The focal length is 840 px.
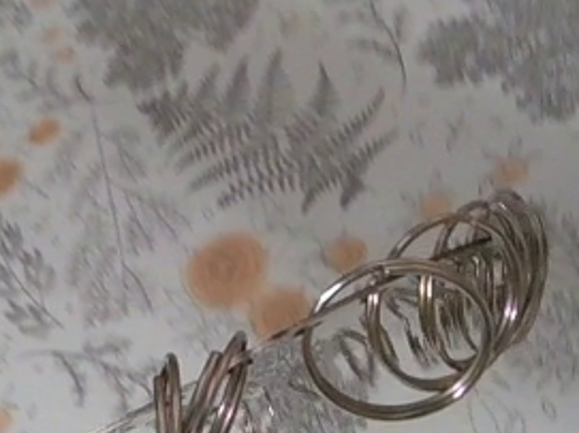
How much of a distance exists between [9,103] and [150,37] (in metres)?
0.105

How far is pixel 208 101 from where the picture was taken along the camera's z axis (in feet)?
1.533

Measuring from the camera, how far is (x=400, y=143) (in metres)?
0.407

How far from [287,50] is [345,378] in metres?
0.198

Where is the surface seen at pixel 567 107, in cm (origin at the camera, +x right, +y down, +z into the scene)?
(12.1, -4.9, 39.0)

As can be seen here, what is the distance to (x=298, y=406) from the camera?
0.347 metres

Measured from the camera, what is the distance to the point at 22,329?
0.415 meters

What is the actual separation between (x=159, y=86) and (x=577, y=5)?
8.94 inches

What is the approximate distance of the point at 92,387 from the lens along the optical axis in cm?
38.2

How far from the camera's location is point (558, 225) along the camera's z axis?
1.176 ft

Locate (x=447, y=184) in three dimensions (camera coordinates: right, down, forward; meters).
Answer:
(0.069, -0.015, 0.386)

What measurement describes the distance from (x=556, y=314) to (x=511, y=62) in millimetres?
135

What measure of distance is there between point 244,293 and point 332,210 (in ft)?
0.186

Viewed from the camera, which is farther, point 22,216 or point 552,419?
point 22,216

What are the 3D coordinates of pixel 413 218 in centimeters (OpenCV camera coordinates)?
(5.3, 0.1, 38.2)

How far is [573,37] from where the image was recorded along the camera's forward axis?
41.1cm

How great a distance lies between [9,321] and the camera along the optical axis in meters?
0.422

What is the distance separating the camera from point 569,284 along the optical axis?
0.342 m

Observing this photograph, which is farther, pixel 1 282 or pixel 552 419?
pixel 1 282

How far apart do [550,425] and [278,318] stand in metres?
0.116
